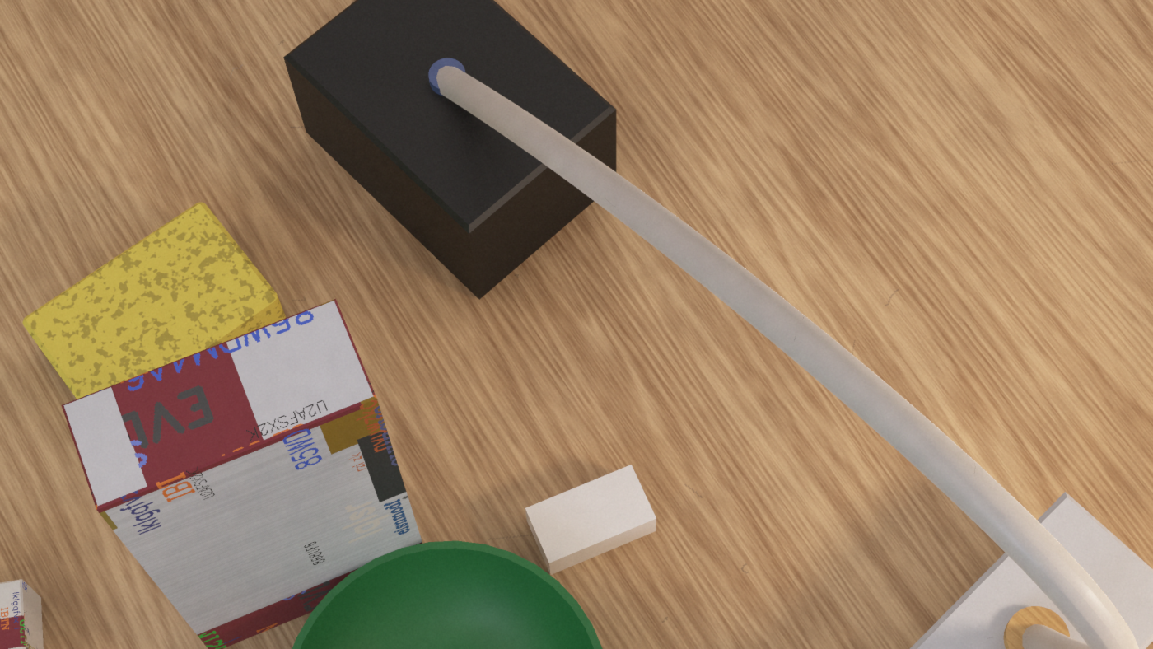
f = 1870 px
Not the pixel distance, the real one: how far is the surface at (x=662, y=411) from the box located at (x=248, y=473), in metres?
0.227 m
For this image, determine the depth of the surface at (x=628, y=546). Give it in metres.
0.753 m
depth check: the sponge located at (x=154, y=305) beyond the box located at (x=248, y=473)? (Y/N)
Y
What is the depth value of the block located at (x=590, y=519), in metres?
0.740 m
The surface at (x=821, y=360) or the surface at (x=662, y=411), farther from camera?
the surface at (x=662, y=411)
From where this photo was taken, how far away is the surface at (x=125, y=291), in metres?
0.768 m
